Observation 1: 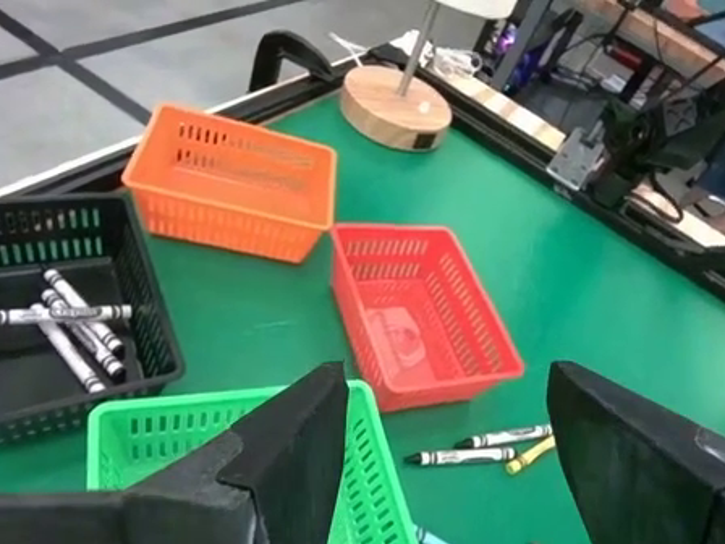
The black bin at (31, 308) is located 33 cm from the end effector's fingertips.
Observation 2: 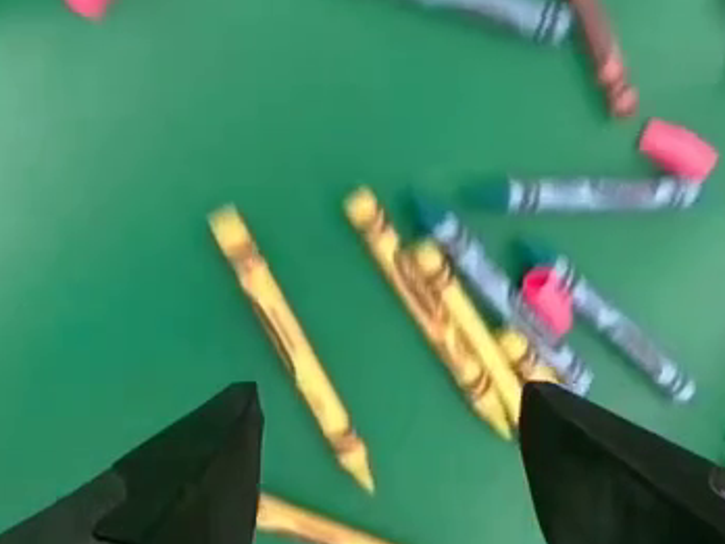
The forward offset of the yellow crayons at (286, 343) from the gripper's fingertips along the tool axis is 8 cm.
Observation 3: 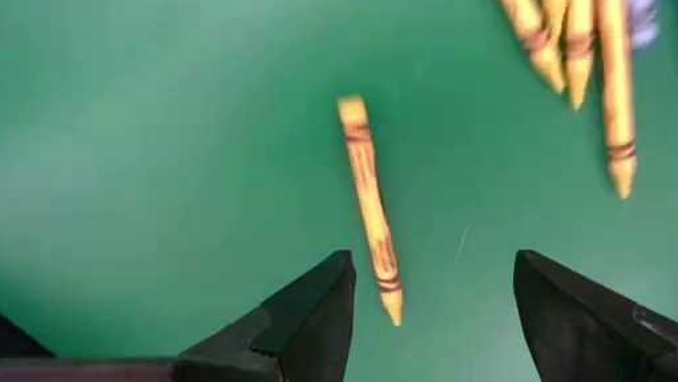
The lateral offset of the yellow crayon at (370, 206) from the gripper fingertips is 2 cm left.
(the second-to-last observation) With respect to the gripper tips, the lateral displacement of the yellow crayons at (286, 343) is 2 cm left.
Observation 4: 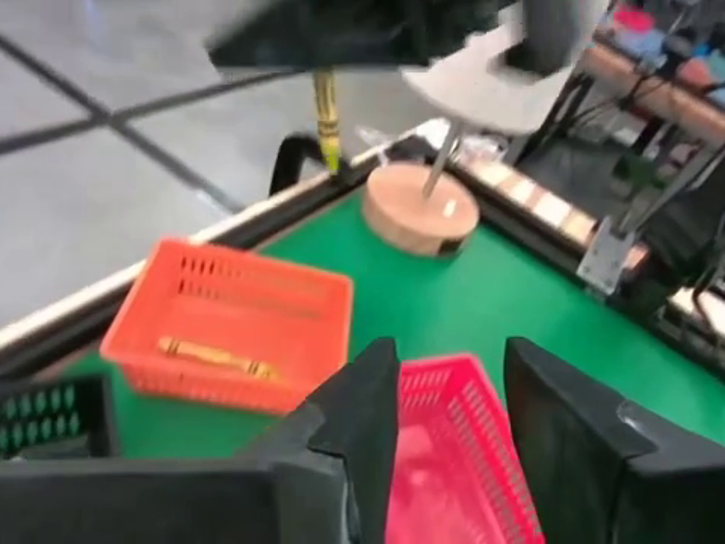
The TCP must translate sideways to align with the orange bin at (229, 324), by 16 cm left.
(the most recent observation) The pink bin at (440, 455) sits 40 cm from the camera.
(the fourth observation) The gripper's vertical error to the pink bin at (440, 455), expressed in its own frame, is 22 cm down.
